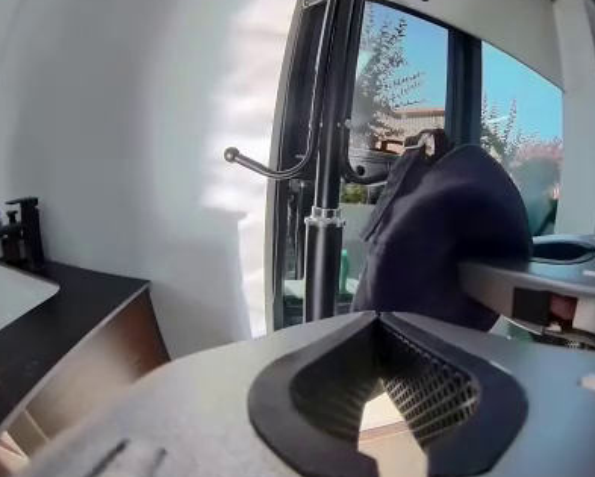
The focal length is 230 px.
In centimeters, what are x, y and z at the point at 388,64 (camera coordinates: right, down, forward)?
(31.9, -69.4, 69.7)

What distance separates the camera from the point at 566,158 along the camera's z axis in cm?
65.4

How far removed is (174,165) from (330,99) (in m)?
0.42

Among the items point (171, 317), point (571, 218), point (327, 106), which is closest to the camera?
point (327, 106)

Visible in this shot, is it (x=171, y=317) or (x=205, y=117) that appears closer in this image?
(x=205, y=117)

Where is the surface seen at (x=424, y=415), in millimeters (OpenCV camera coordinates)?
(46, 77, 75)

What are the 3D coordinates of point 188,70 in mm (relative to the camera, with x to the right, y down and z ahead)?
(-280, -369, 457)

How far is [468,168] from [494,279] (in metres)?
0.07

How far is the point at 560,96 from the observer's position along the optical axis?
59.7cm

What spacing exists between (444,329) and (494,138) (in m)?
1.17

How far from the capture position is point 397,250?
0.13 metres

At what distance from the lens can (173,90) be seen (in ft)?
1.54

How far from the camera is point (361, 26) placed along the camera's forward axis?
0.23 meters

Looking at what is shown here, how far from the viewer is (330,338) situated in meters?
0.09

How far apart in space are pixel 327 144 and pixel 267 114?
0.981 ft

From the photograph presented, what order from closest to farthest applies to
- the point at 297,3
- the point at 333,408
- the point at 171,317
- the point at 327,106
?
the point at 333,408, the point at 327,106, the point at 297,3, the point at 171,317

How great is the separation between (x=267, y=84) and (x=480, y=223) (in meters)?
0.53

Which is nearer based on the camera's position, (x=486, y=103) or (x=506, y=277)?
(x=506, y=277)

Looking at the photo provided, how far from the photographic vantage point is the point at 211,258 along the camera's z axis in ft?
1.87

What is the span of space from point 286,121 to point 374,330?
740 mm

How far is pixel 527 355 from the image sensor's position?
47 mm

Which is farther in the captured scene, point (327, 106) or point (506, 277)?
point (327, 106)

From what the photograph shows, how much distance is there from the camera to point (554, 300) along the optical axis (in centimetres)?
6.2
